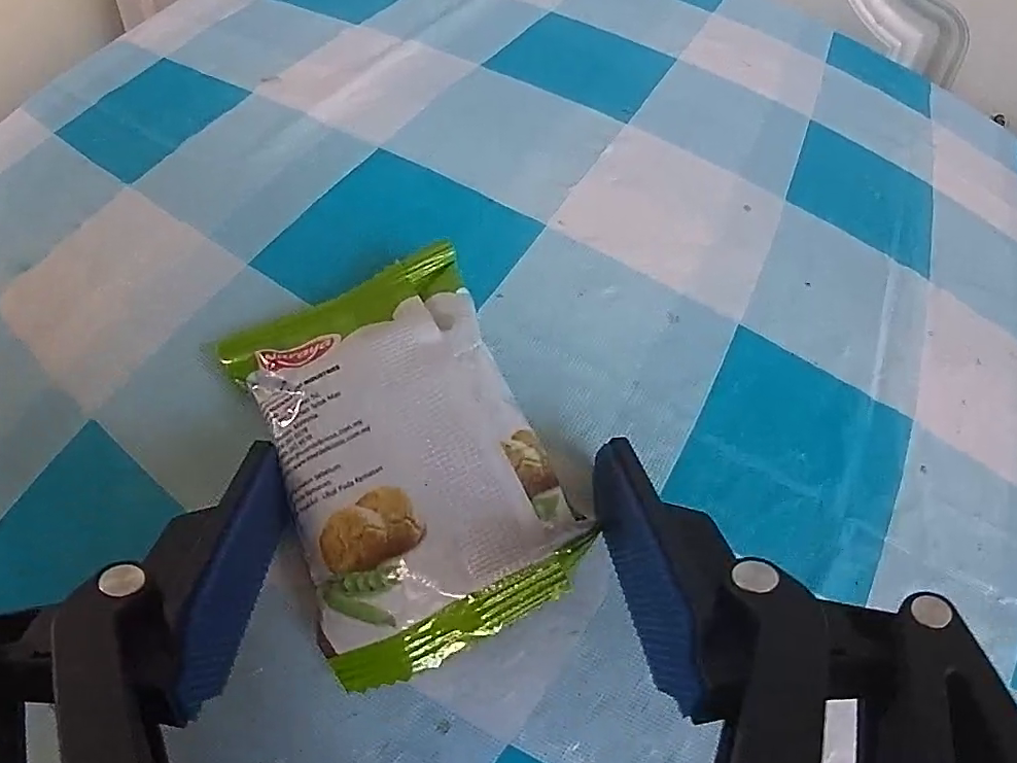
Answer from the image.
For a two-finger grasp, how wide is the green snack packet (millimetres)?
About 45 millimeters.
How far is the green snack packet from me, looking through this camera (millimetres)?
About 102 millimeters.
Please give distance of the green snack packet at (441,525) from the blue checked cloth at (857,325). [millimetres]
About 127 millimeters.
Work out how far the blue checked cloth is from the camera's viewpoint. [millimetres]
About 149 millimeters.
